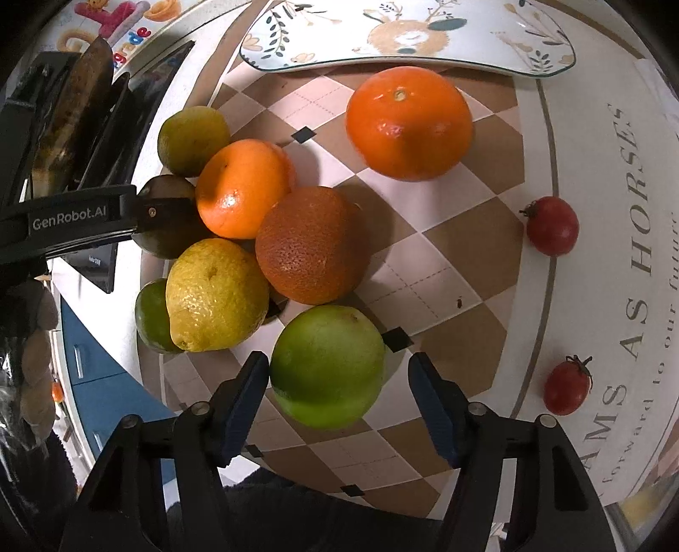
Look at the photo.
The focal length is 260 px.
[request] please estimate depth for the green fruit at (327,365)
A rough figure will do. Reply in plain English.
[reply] In this image, the depth of the green fruit at (327,365) is roughly 10 cm.
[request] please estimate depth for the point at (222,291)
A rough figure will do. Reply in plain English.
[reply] In this image, the depth of the point at (222,291) is roughly 12 cm.
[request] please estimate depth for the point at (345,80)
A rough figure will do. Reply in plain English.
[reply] In this image, the depth of the point at (345,80) is roughly 15 cm.
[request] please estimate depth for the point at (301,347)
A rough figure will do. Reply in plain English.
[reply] In this image, the depth of the point at (301,347) is roughly 10 cm.
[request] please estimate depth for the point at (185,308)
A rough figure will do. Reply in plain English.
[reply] In this image, the depth of the point at (185,308) is roughly 11 cm.
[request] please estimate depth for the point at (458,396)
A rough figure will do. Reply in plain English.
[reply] In this image, the depth of the point at (458,396) is roughly 8 cm.
